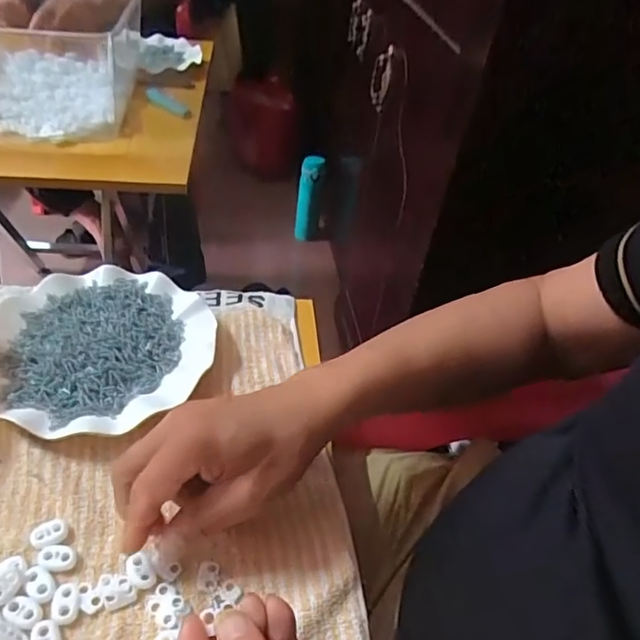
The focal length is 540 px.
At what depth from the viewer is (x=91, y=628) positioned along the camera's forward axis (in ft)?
0.92

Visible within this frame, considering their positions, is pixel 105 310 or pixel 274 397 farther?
pixel 105 310

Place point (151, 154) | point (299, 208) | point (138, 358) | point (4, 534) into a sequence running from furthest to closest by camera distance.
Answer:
point (299, 208)
point (151, 154)
point (138, 358)
point (4, 534)

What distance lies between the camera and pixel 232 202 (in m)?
1.97

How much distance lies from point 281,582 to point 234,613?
0.07 metres

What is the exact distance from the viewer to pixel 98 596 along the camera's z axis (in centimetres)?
29.3

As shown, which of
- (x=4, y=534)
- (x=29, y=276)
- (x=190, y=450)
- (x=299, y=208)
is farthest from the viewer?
(x=299, y=208)

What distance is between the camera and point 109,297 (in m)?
0.46

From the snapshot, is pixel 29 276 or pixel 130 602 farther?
pixel 29 276

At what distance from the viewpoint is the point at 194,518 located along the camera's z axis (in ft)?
0.96

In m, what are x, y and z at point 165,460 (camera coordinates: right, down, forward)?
(-0.084, 0.076, 0.277)

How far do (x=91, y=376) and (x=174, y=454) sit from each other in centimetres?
15.4

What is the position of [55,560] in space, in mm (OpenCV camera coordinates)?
(-160, 145, 300)

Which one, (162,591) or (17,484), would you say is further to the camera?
(17,484)

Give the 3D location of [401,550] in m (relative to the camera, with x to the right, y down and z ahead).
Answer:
(0.060, 0.175, 0.404)

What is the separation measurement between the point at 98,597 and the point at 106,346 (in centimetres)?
19.3

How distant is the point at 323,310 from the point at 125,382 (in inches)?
44.76

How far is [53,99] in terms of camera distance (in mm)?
775

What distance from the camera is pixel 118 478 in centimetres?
30.2

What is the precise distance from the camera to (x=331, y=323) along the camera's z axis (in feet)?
4.96

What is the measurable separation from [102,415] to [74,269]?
1066mm

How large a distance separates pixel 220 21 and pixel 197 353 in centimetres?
182.1

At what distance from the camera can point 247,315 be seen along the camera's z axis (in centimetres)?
49.0
